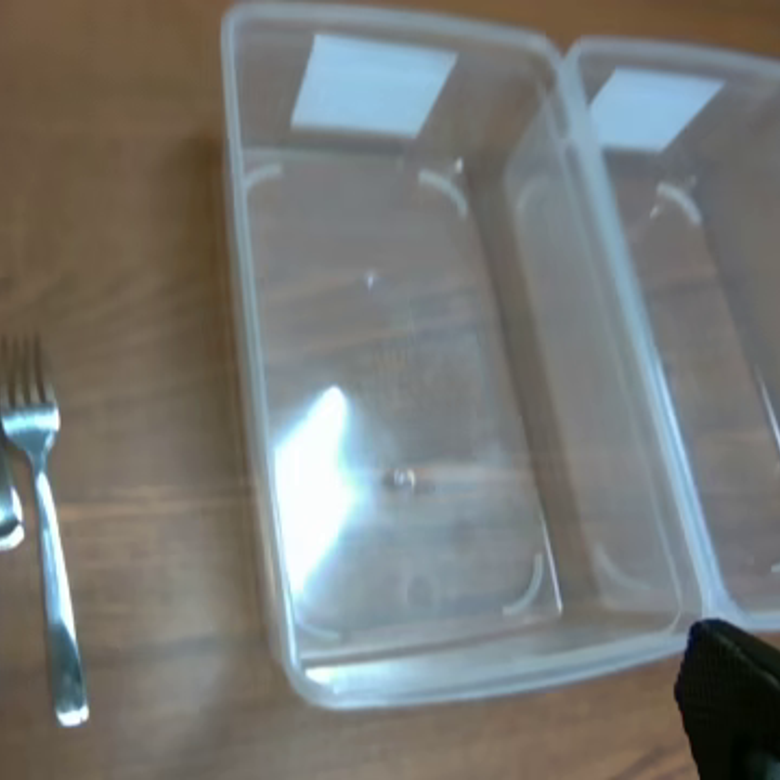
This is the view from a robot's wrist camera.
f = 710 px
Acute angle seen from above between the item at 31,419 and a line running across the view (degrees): 77
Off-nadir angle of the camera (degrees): 27
